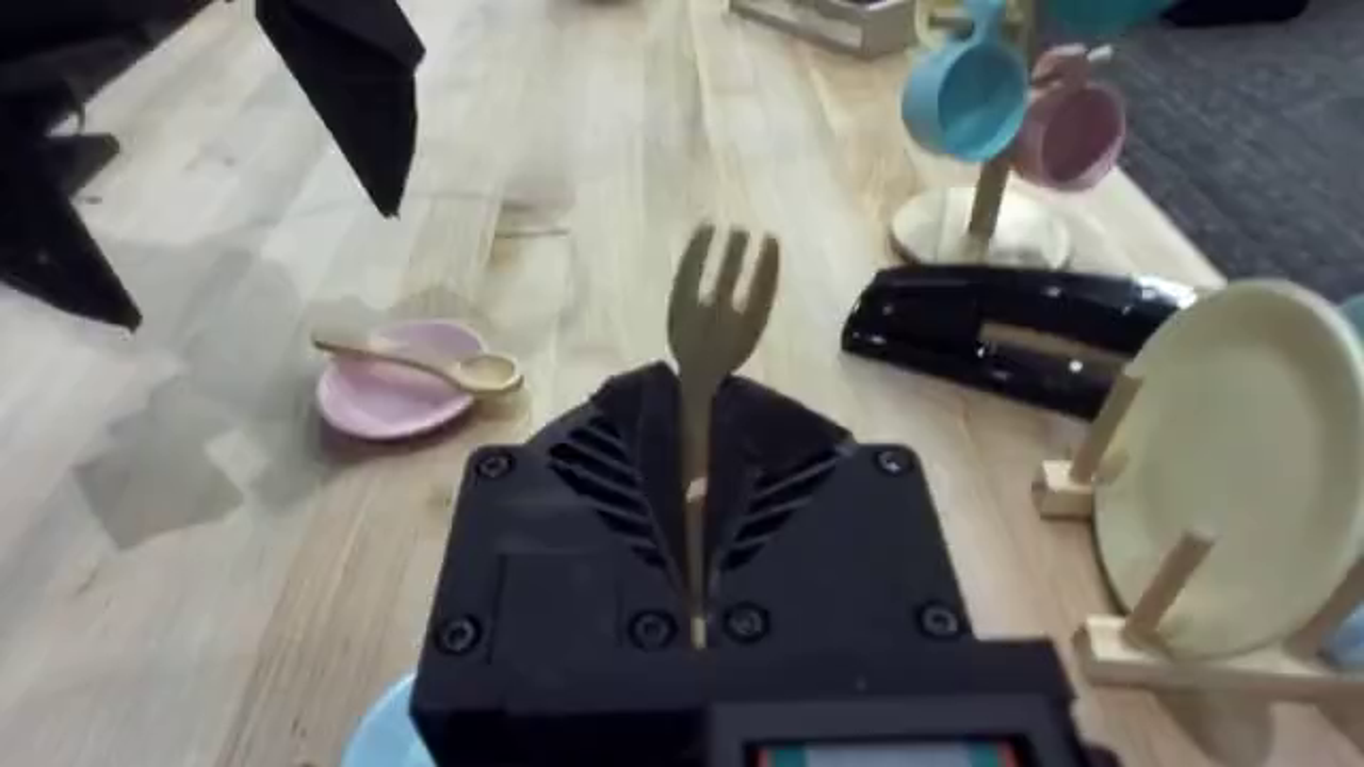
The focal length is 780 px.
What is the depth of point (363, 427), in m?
0.338
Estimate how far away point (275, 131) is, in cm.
58.4
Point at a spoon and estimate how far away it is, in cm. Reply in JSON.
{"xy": [484, 373], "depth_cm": 35.6}
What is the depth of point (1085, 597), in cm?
28.3
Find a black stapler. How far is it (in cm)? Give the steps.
Location: (1030, 333)
Edges: (1014, 396), (1022, 268)
Size in pixels = sqrt((1022 - 1014)**2 + (396 - 268)**2) = 128 px
Real size ~ 5.9 cm
Distance = focal length * real size / size in pixels = 780 * 5.9 / 128 = 36.0 cm
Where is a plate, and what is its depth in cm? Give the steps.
Location: (1232, 457)
Edges: (1229, 288), (1229, 655)
Size in pixels = 655 - 288 = 367 px
Real size ~ 11.0 cm
Distance = focal length * real size / size in pixels = 780 * 11.0 / 367 = 23.4 cm
